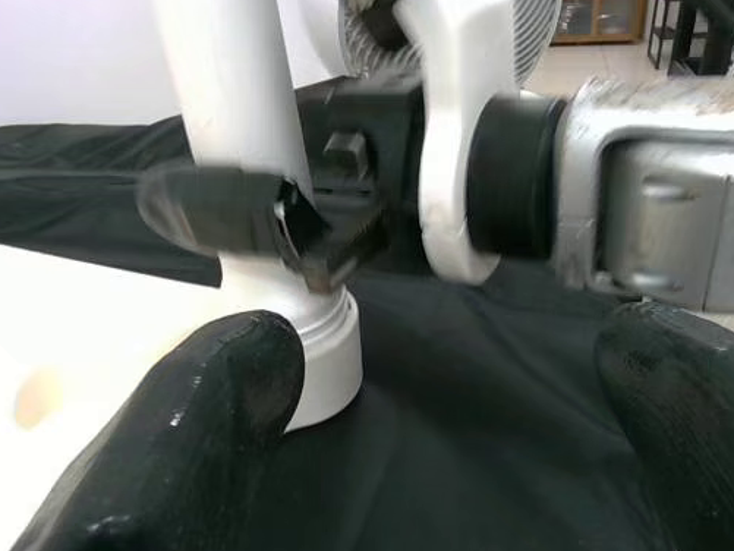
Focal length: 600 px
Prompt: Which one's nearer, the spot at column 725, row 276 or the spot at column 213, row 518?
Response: the spot at column 213, row 518

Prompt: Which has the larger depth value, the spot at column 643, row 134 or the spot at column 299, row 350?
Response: the spot at column 643, row 134

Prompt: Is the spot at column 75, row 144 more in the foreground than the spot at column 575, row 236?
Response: no

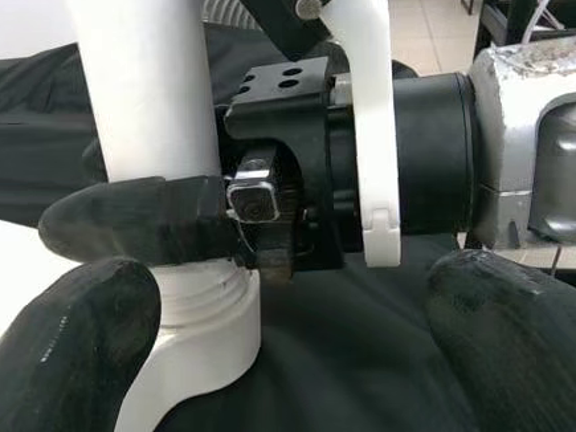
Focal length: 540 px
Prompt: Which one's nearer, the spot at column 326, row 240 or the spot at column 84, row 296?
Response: the spot at column 84, row 296

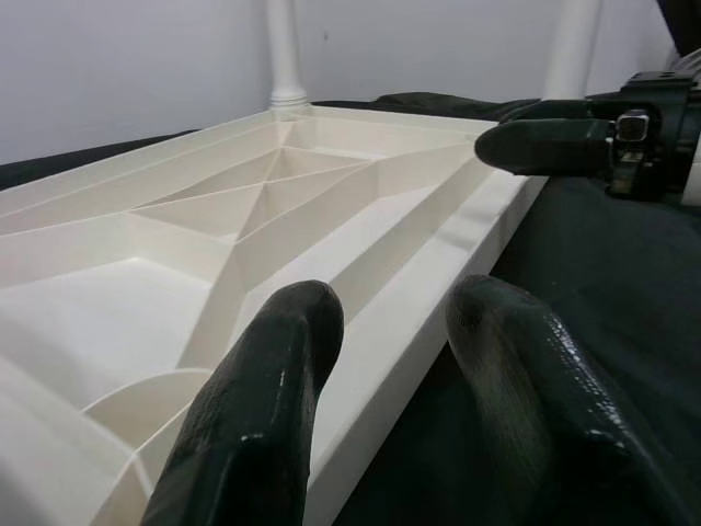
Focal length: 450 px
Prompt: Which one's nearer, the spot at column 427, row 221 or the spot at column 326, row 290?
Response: the spot at column 326, row 290

